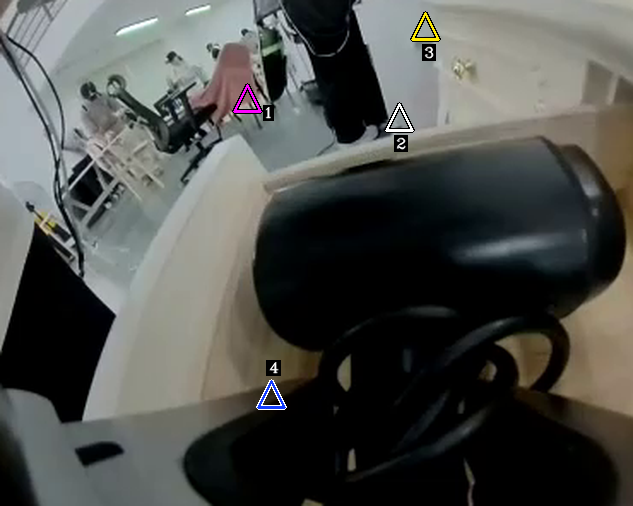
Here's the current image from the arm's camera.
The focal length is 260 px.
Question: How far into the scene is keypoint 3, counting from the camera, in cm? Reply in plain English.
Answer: Close to 72.2 cm.

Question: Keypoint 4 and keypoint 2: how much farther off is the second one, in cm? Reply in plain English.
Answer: Keypoint 2 is 96.9 cm farther back.

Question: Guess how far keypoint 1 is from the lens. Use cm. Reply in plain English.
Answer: Keypoint 1 sits about 225.0 cm away.

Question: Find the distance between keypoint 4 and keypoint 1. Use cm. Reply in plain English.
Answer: Straight line: 270.4 cm.

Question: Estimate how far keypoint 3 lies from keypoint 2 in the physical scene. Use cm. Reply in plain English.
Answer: Around 39.2 cm.

